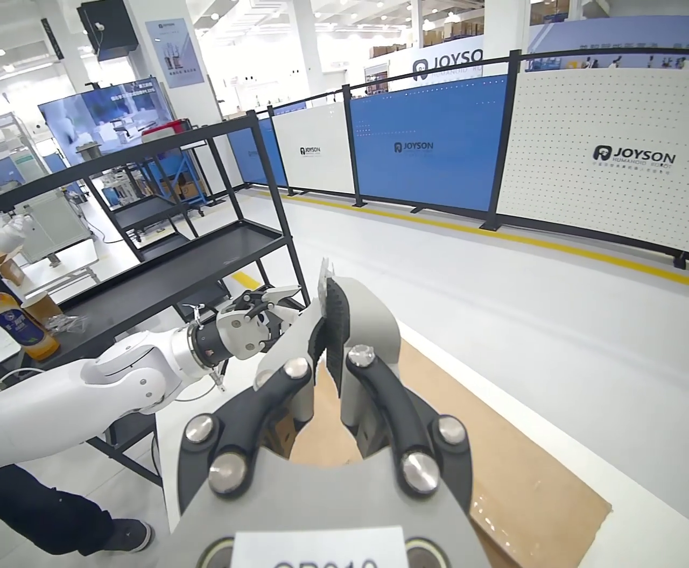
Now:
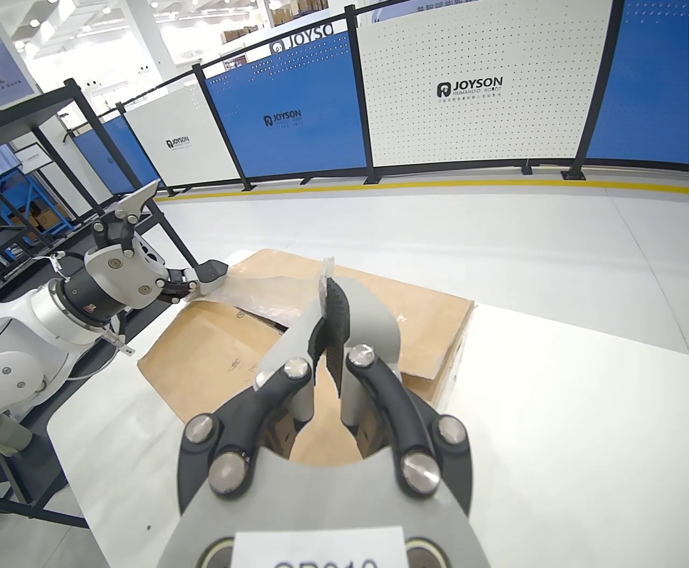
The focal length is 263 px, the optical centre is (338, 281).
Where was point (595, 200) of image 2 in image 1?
out of view
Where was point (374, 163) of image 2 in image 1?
[498, 210]
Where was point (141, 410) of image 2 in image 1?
hidden
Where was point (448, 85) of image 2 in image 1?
[608, 149]
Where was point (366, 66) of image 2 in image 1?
[516, 111]
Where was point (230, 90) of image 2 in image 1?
[369, 111]
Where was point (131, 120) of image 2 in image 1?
[276, 123]
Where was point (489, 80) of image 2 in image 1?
[658, 155]
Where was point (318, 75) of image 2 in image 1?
[461, 112]
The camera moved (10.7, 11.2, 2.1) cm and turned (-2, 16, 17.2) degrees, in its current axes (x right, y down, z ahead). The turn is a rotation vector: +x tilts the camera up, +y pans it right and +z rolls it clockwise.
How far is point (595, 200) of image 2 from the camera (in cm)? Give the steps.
Same point in image 1: out of view, so can't triangulate
Depth ~ 150.4 cm
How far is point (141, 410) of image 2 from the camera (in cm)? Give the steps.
Same point in image 1: hidden, so can't triangulate
Depth ~ 44.6 cm
